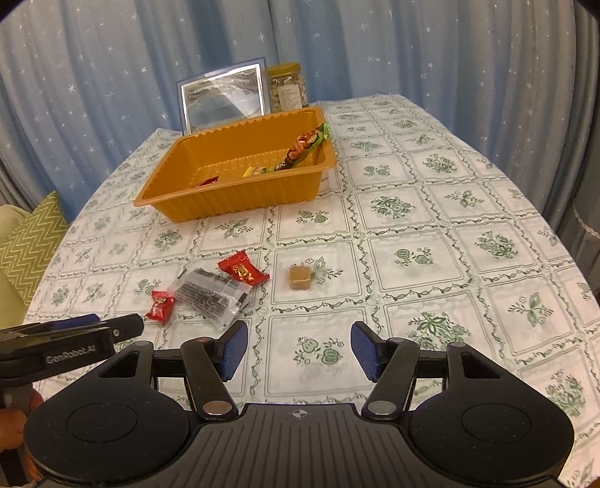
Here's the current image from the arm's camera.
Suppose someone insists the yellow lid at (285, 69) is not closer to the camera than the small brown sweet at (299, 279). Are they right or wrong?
right
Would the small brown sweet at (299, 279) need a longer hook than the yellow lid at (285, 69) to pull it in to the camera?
no
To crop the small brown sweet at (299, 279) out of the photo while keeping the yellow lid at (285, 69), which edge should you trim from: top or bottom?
bottom
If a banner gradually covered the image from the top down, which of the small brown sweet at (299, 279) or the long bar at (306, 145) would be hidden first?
the long bar
